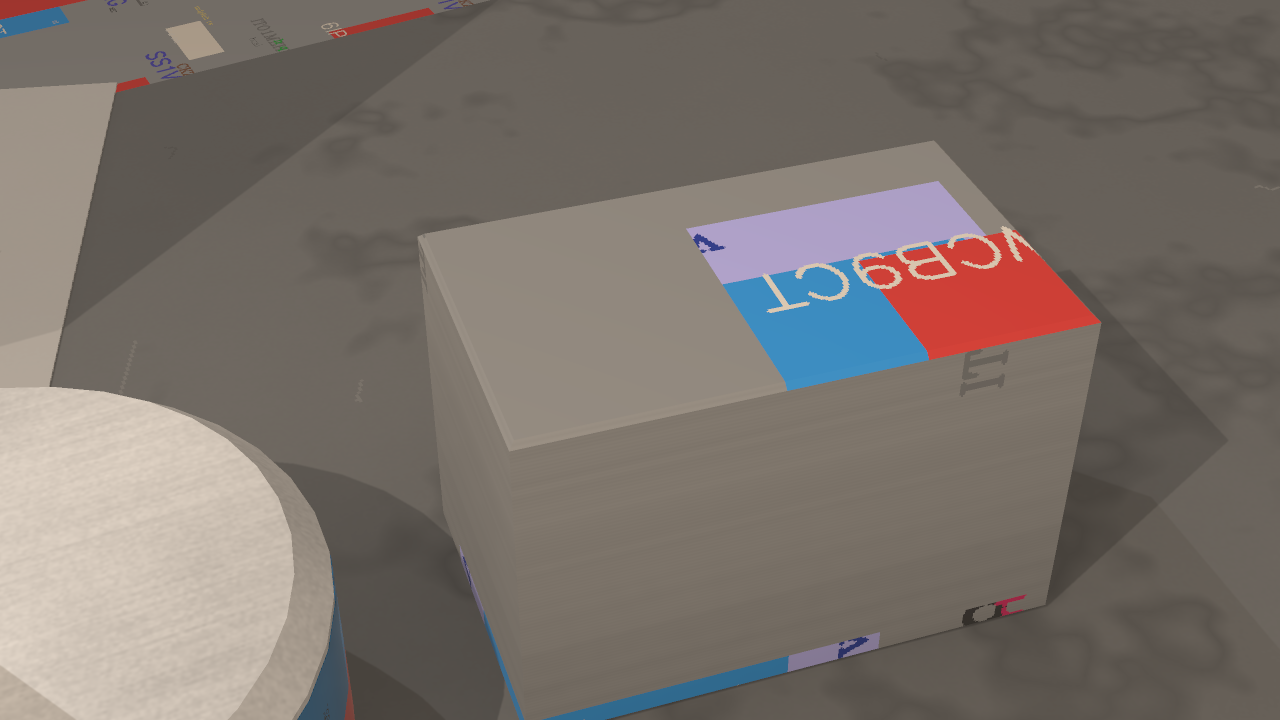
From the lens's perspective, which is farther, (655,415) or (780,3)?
(780,3)

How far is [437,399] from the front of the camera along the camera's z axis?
9.44 inches

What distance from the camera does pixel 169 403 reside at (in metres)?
0.28

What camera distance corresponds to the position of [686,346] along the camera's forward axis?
0.682 feet

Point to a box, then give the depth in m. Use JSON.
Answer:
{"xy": [749, 425], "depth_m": 0.204}

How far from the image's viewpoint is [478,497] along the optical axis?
222mm

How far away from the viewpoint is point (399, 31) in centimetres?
37.9

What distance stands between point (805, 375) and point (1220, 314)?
0.403 feet

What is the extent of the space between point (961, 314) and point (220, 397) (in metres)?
0.13

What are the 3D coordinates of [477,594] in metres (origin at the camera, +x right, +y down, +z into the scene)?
(-0.022, 0.032, 0.240)

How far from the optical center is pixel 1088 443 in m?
0.27

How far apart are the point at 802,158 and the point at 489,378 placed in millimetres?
148

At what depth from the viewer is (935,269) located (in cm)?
22.0

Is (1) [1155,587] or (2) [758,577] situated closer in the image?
(2) [758,577]

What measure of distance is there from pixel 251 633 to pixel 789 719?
0.241 ft

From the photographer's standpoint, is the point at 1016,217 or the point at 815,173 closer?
the point at 815,173

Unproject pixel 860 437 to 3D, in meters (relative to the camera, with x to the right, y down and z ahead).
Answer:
(0.026, 0.009, 0.211)

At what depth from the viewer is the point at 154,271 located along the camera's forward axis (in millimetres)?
308
